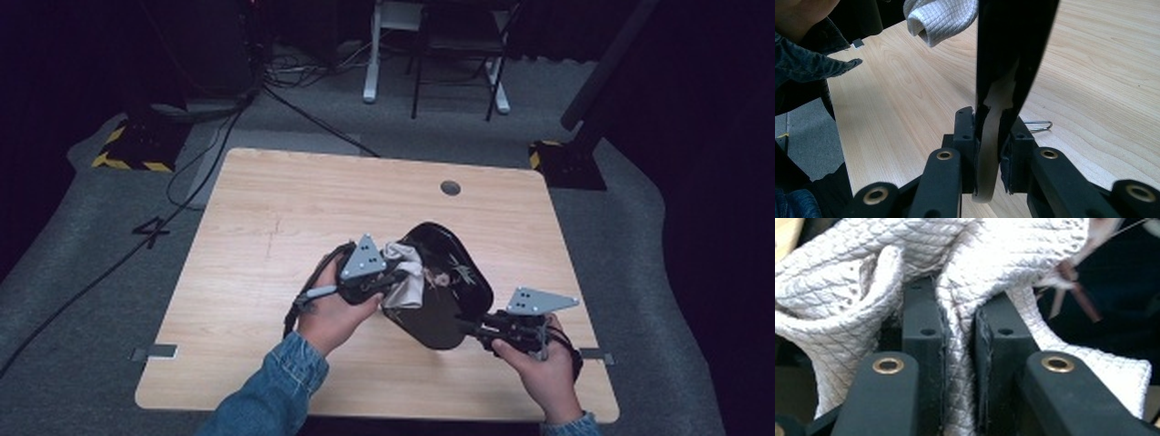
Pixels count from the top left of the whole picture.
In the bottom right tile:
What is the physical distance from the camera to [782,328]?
0.09 meters

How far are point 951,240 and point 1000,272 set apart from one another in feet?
0.06

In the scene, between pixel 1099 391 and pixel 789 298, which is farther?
pixel 789 298

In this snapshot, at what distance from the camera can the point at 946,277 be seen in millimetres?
99

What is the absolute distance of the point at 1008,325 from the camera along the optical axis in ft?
0.29

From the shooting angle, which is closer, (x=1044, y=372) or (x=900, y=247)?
(x=1044, y=372)

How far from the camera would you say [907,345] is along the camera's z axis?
0.08 m

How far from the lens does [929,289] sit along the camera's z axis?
3.97 inches

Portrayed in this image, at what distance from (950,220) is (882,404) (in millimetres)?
57

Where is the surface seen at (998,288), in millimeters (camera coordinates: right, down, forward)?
(8, -11, 100)

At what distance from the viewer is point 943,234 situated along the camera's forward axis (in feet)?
0.33

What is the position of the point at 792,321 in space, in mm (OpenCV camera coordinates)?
(-45, -1, 90)

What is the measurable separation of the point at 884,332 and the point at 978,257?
0.106ft

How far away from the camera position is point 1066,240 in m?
0.10

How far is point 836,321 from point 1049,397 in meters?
0.05

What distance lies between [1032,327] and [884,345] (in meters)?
0.04

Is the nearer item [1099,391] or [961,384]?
[1099,391]

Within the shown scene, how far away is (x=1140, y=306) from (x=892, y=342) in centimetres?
13.0

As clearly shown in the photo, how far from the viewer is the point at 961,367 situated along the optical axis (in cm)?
9.4

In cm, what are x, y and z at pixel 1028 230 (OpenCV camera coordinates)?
(1.6, -2.6, 10.1)

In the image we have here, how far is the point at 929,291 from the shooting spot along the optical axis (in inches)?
3.94
